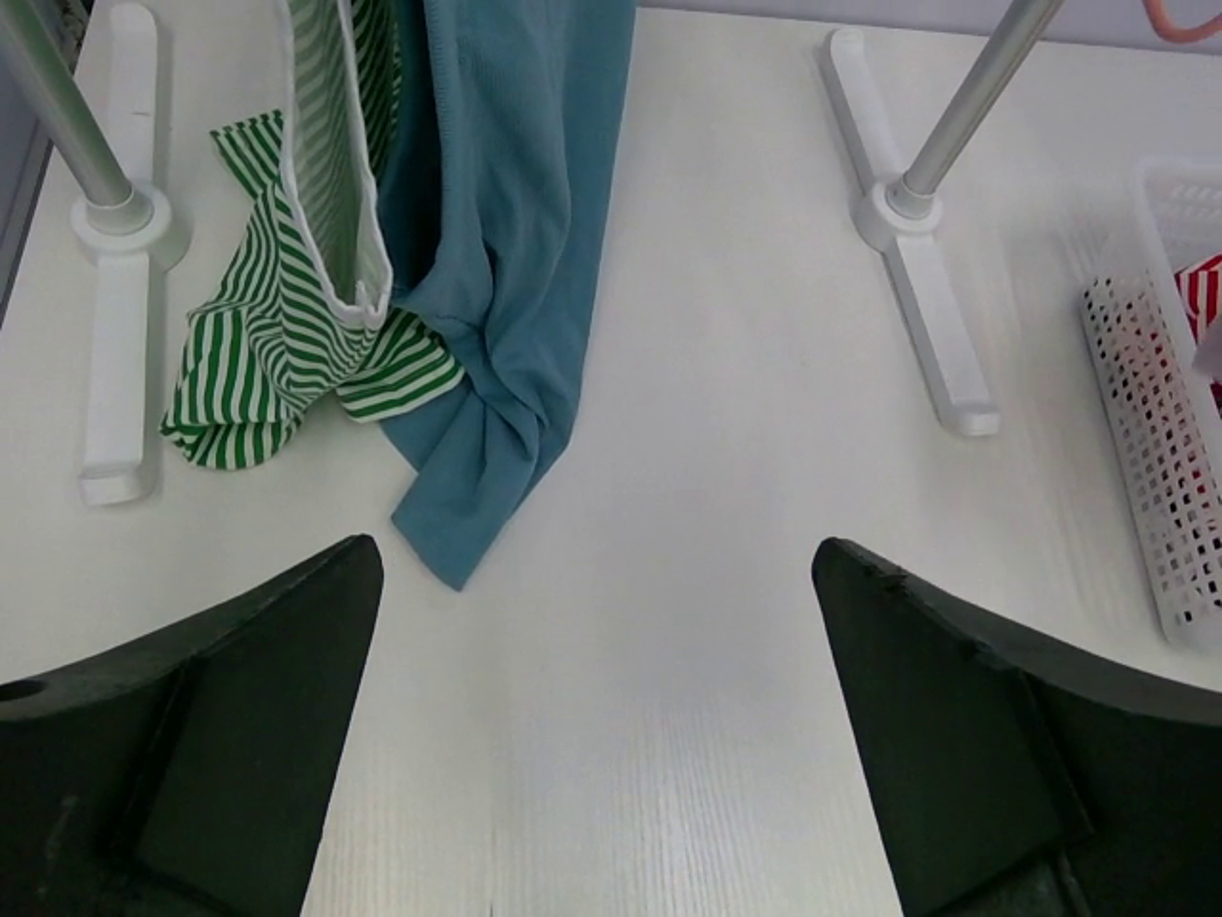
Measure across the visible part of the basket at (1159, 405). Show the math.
Actual size: about 27.8 cm
Opposite edges: (1152, 161), (1152, 589)
Size in the image = 589 - 161 = 428 px
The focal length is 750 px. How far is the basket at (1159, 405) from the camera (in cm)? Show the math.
Distance from the camera = focal length * actual size / size in the image = 750 * 27.8 / 428 = 48.7 cm
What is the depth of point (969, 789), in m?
0.092
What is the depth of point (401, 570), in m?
0.412
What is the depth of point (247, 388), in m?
0.381
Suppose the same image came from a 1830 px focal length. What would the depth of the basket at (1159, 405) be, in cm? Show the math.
Distance from the camera = focal length * actual size / size in the image = 1830 * 27.8 / 428 = 118.9 cm
